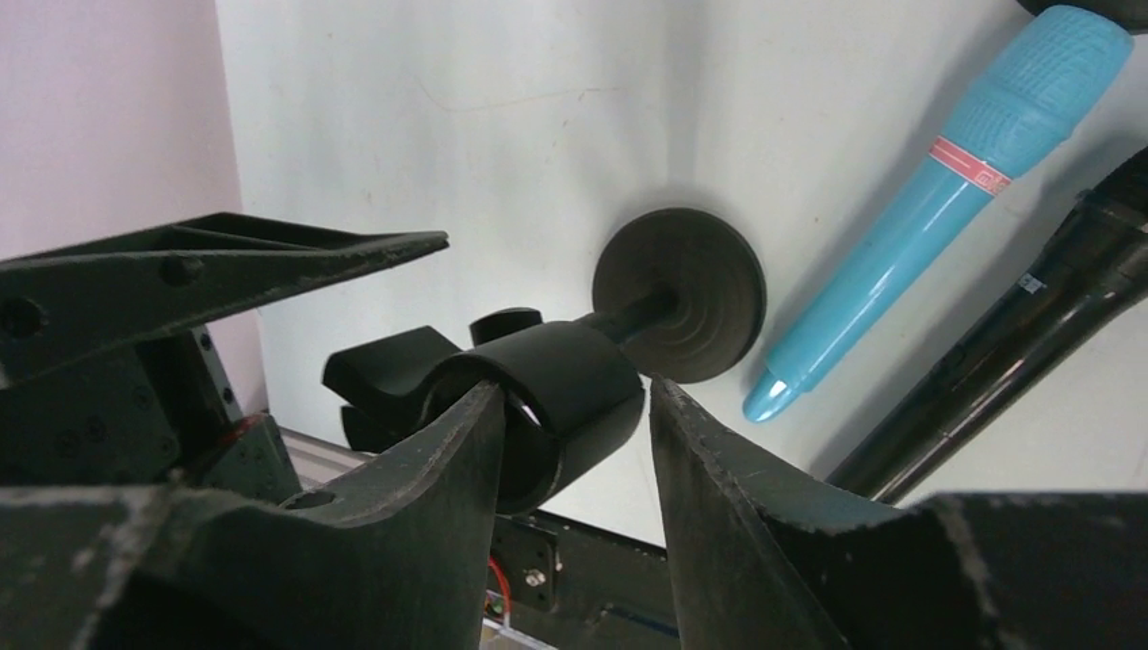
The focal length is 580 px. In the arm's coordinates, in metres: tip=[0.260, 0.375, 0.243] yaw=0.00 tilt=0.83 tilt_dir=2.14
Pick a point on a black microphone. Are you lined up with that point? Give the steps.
Black microphone: pixel (1082, 283)
Spot straight below the gripper: (576, 394)
Gap right in the image ≈ 0.132 m
Gap up in the image ≈ 0.015 m
Image right, in the arm's axes = (cos(yaw), sin(yaw)) = (cos(0.00), sin(0.00)) = (1.000, 0.000)
Image up, in the arm's axes = (-sin(yaw), cos(yaw)) = (0.000, 1.000)
Move = gap right × image right + gap up × image up = 0.132 × (1.000, 0.000) + 0.015 × (0.000, 1.000) = (0.132, 0.015) m
Goal = tip + move = (0.260, 0.375) + (0.132, 0.015) = (0.392, 0.390) m
Length of the move = √(0.132² + 0.015²) = 0.133 m
Lined up (within 0.02 m)? 0.133 ≥ 0.02, so no
